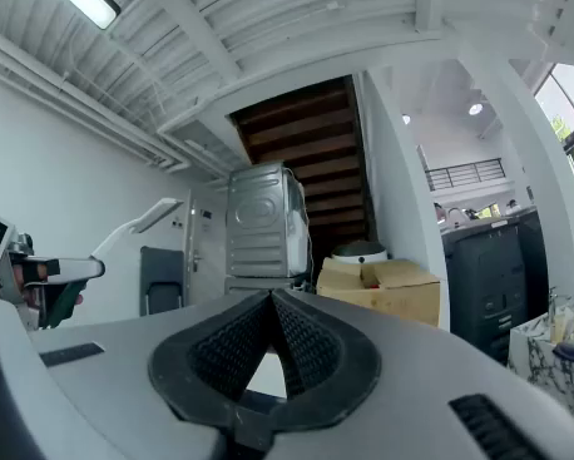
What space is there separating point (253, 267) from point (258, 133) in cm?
145.3

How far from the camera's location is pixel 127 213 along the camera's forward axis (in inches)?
70.29

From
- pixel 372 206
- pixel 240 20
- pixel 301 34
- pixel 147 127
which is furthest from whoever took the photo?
pixel 372 206

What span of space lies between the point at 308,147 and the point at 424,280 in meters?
1.69

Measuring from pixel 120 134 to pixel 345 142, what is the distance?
7.814 ft

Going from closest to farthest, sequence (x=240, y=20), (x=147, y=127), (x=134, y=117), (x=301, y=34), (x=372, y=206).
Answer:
(x=240, y=20), (x=301, y=34), (x=134, y=117), (x=147, y=127), (x=372, y=206)

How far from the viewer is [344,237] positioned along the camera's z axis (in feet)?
9.33

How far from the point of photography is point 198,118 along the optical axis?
153.5cm

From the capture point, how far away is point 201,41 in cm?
84.3

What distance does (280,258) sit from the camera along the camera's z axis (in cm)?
124.7

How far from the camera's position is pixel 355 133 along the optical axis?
67.38 inches

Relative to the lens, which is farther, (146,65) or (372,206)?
(372,206)

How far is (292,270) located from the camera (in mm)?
1256

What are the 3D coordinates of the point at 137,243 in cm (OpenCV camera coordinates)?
(-174.6, 22.8, 189.5)

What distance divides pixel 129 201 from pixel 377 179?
2891 millimetres

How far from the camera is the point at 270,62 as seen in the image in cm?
116.1

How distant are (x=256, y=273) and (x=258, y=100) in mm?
1447

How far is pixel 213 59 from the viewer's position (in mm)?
1003

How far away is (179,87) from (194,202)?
68.60 inches

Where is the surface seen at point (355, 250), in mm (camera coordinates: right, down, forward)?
(617, 192, 1694)

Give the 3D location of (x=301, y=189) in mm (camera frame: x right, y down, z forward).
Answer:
(134, -364, 1697)

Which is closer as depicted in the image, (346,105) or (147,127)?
(346,105)

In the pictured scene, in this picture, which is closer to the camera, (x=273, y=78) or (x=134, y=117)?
(x=273, y=78)
